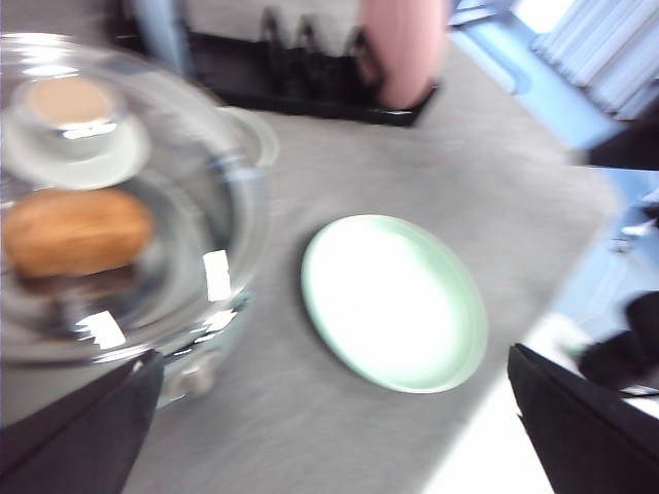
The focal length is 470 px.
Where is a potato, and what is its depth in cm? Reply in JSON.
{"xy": [58, 232], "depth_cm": 30.2}
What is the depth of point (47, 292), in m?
0.343
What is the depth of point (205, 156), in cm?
37.5
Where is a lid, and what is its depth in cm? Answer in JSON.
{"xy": [125, 287], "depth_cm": 36.9}
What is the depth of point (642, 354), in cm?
46.9
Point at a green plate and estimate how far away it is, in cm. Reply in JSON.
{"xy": [394, 304], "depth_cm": 50.5}
